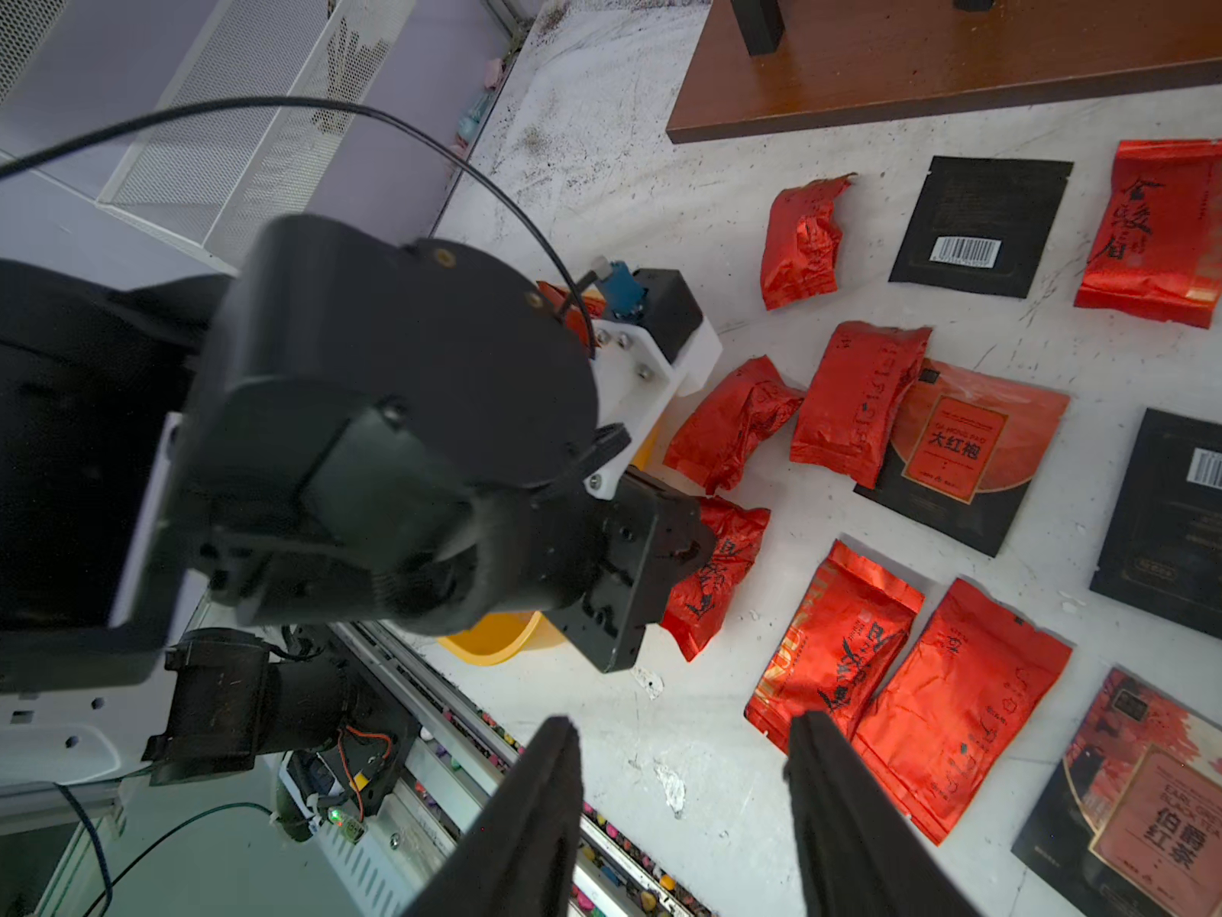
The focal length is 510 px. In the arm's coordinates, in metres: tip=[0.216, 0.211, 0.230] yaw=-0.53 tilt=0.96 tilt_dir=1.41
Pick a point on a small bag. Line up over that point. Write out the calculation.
Small bag: at (752, 403)
Where the gripper would land: (864, 706)
Error right in the picture ≈ -0.043 m
Error up in the picture ≈ 0.160 m
Picture right, in the arm's axes = (cos(yaw), sin(yaw)) = (cos(-0.53), sin(-0.53)) = (0.863, -0.506)
Picture up, in the arm's axes = (-sin(yaw), cos(yaw)) = (0.506, 0.863)
Move = error right · picture right + error up · picture up = -0.043 · (0.863, -0.506) + 0.160 · (0.506, 0.863) = (0.044, 0.160) m
Goal = tip + move = (0.216, 0.211) + (0.044, 0.160) = (0.260, 0.371) m
Distance to move = √(0.044² + 0.160²) = 0.166 m
Lined up already (within 0.02 m)? 0.166 ≥ 0.02, so no
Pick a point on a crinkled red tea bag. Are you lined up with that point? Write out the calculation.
Crinkled red tea bag: at (844, 638)
Where the gripper would land: (864, 706)
Error right in the picture ≈ -0.007 m
Error up in the picture ≈ 0.031 m
Picture right, in the arm's axes = (cos(yaw), sin(yaw)) = (cos(-0.53), sin(-0.53)) = (0.863, -0.506)
Picture up, in the arm's axes = (-sin(yaw), cos(yaw)) = (0.506, 0.863)
Move = error right · picture right + error up · picture up = -0.007 · (0.863, -0.506) + 0.031 · (0.506, 0.863) = (0.010, 0.030) m
Goal = tip + move = (0.216, 0.211) + (0.010, 0.030) = (0.226, 0.241) m
Distance to move = √(0.010² + 0.030²) = 0.032 m
Lined up (within 0.02 m)? 0.032 ≥ 0.02, so no
